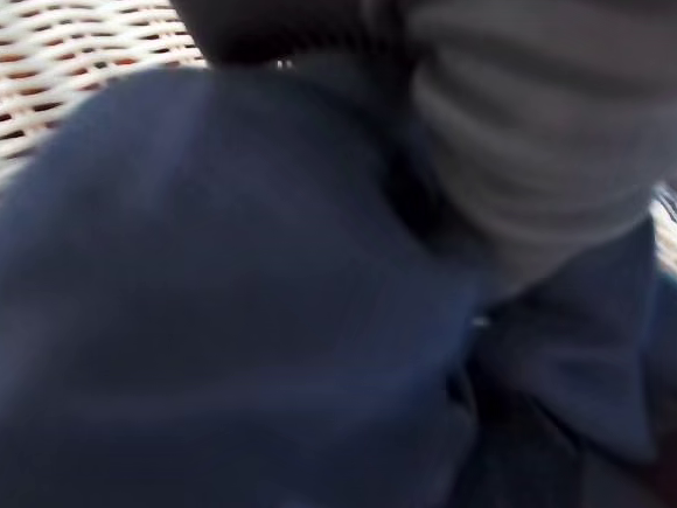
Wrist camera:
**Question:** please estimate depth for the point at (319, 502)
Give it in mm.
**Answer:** 61 mm

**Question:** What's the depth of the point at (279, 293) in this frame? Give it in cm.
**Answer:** 6.1 cm

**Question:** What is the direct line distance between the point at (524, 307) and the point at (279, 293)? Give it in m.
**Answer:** 0.068 m

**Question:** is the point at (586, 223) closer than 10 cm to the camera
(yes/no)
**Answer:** yes

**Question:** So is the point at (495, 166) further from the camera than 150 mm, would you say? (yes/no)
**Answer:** no

